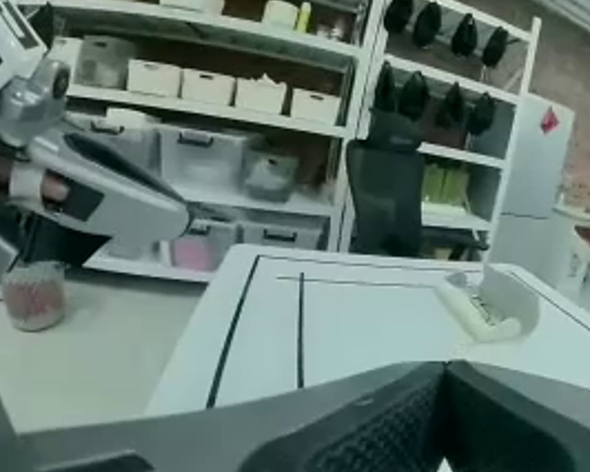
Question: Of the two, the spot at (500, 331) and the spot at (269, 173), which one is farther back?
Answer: The spot at (269, 173), I'd say.

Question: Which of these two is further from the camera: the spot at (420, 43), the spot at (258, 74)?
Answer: The spot at (258, 74) lies farther out.

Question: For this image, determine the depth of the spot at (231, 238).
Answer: 1.89 m.

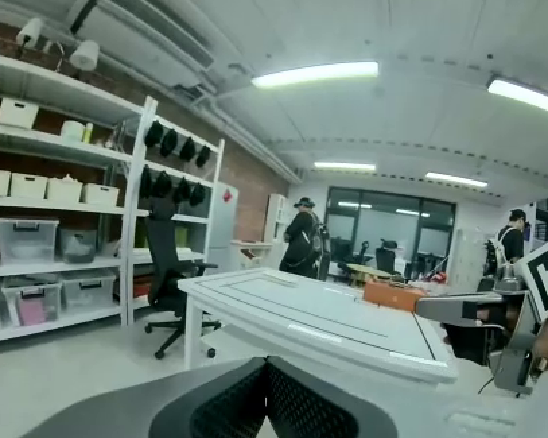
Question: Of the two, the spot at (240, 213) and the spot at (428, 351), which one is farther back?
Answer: The spot at (240, 213), I'd say.

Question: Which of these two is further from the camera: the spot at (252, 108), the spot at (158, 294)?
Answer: The spot at (252, 108) lies farther out.

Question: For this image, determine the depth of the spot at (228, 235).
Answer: 2.79 m.

